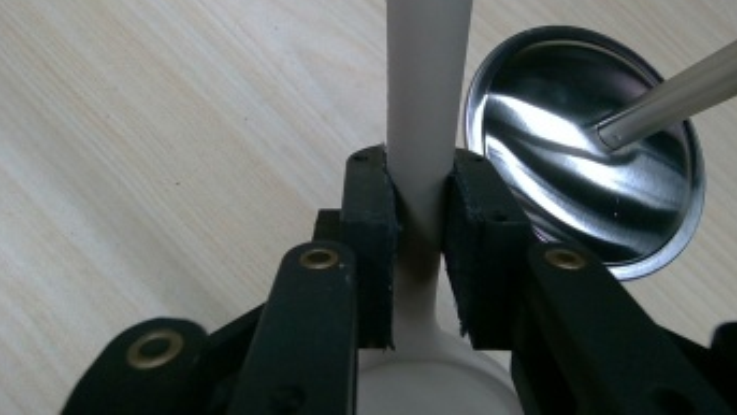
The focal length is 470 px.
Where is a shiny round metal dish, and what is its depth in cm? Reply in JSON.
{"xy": [566, 166], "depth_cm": 24.9}
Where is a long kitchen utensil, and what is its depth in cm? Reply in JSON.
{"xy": [430, 61], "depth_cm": 7.5}
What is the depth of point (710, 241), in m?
0.262
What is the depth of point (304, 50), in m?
0.243
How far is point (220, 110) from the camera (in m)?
0.224
